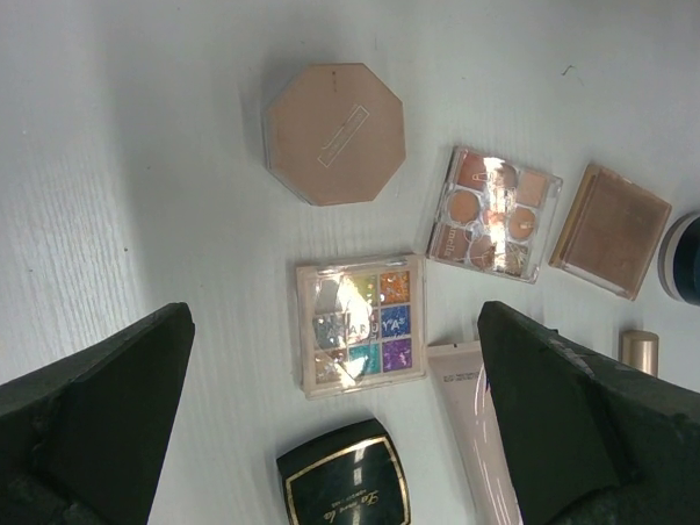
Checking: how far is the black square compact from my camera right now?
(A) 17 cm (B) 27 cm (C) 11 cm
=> (B) 27 cm
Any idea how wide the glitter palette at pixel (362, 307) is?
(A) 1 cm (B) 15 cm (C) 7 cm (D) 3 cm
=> (C) 7 cm
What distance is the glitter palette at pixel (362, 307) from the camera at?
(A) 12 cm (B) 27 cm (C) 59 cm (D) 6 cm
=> (B) 27 cm
